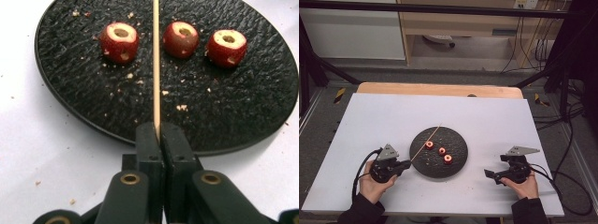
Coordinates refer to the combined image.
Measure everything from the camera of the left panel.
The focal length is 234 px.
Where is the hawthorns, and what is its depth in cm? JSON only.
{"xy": [120, 42], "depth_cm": 16.7}
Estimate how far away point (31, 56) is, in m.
0.191
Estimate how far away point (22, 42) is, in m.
0.198
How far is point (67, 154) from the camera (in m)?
0.149
